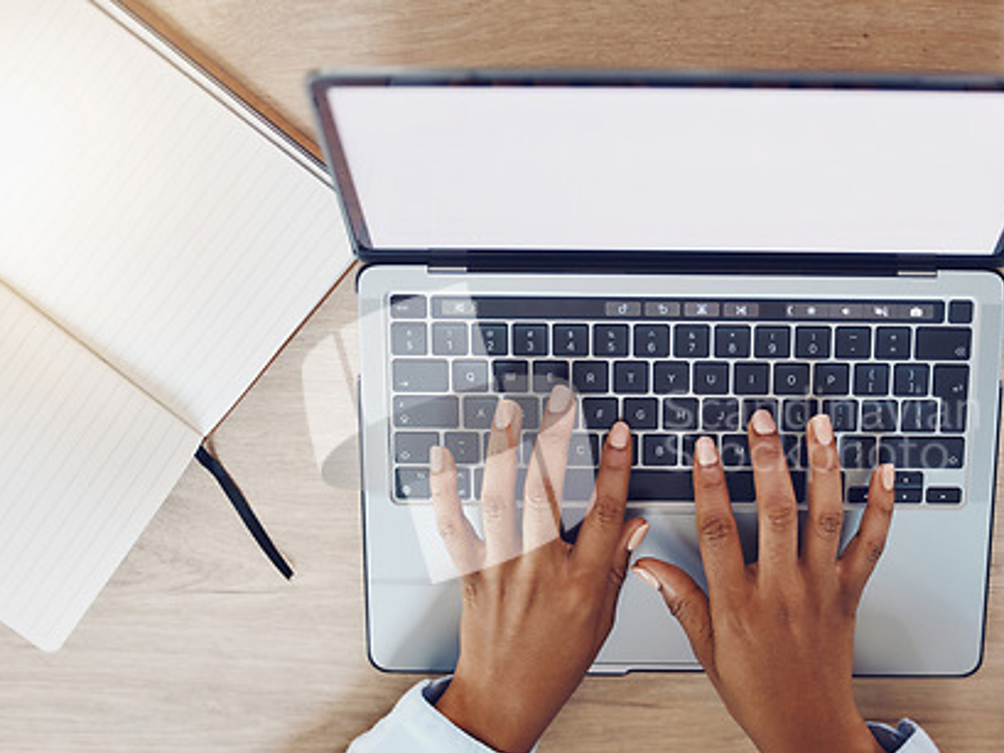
For my lab report, what is the width of the laptop seen at [686, 315]?
A) 127 millimetres B) 195 millimetres C) 298 millimetres D) 457 millimetres
Answer: C
Longest visible extent of the laptop key seen at [924, 452]?
A) 40 millimetres B) 26 millimetres C) 60 millimetres
Answer: A
how long is the thing, the laptop keyboard seen at [688, 383]
A) 159 millimetres B) 466 millimetres C) 93 millimetres D) 272 millimetres
Answer: D
depth of the laptop seen at [686, 315]
A) 495 millimetres B) 341 millimetres C) 720 millimetres
Answer: A
